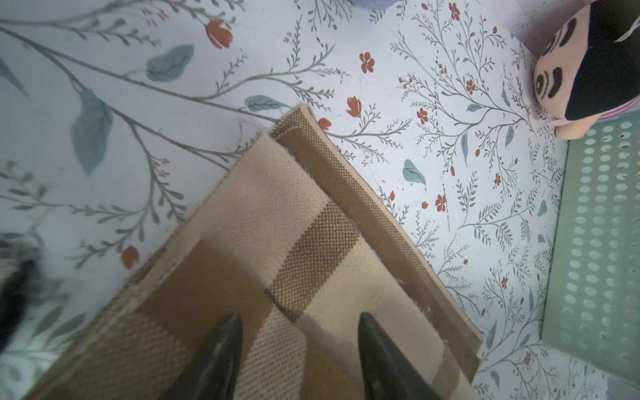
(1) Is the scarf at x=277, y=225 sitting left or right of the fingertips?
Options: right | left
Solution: left
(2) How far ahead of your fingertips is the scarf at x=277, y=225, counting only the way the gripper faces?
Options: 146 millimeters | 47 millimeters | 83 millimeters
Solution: 47 millimeters
